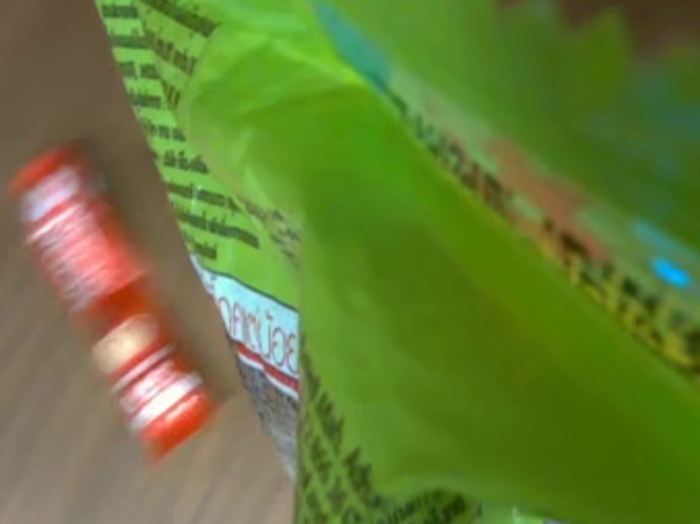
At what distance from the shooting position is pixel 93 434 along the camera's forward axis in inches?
13.09

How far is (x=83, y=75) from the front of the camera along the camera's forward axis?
1.208 feet

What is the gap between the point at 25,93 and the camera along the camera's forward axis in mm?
369

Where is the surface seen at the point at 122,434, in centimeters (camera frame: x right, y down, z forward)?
(-10.5, 8.1, 33.1)

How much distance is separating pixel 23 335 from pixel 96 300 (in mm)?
38

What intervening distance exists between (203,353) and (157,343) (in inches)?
0.87

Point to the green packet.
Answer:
[603, 287]

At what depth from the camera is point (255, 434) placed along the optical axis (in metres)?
0.324

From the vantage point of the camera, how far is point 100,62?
36.9 cm

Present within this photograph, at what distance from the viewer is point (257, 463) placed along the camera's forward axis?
32.1 centimetres

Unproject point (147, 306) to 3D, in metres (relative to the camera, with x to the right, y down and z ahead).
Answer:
(-0.096, 0.021, 0.339)

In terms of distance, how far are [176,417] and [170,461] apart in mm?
20

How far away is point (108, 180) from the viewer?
355 millimetres

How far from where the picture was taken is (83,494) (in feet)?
1.076

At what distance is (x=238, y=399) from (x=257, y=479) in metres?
0.038
